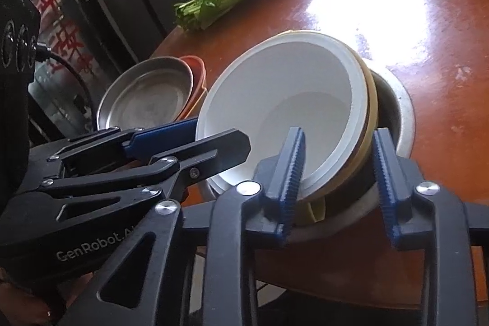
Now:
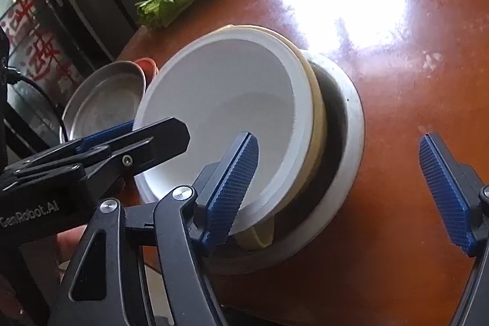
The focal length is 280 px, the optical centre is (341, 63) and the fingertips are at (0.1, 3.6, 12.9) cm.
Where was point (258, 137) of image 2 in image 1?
[305, 130]
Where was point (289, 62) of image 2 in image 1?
[349, 64]
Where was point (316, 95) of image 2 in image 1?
[371, 93]
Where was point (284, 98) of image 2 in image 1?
[340, 96]
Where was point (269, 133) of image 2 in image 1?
[319, 126]
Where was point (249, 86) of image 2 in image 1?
[312, 82]
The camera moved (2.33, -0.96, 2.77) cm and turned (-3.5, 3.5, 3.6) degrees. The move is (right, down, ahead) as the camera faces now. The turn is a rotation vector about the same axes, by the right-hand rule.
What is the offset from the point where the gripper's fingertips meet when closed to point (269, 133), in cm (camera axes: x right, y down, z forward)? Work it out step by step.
Match in image 1: (319, 126)
Lens distortion: too large to triangulate
Depth by eye ≈ 14.4 cm
Right of the camera ≈ -3.9 cm
Down from the camera ≈ 3.8 cm
Offset = (right, down, depth) − fingertips = (-3.9, 3.8, 14.4) − (0.1, 3.6, 12.9) = (-4.0, 0.2, 1.5) cm
If I closed now, would that point be between the fingertips? maybe
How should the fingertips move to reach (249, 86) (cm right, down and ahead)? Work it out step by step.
Match in image 1: (312, 82)
Lens distortion: too large to triangulate
Depth by eye ≈ 15.8 cm
Right of the camera ≈ -5.4 cm
Down from the camera ≈ 1.4 cm
Offset = (right, down, depth) − fingertips = (-5.4, 1.4, 15.8) − (0.1, 3.6, 12.9) = (-5.5, -2.2, 2.9) cm
If I closed now, would that point be between the fingertips? no
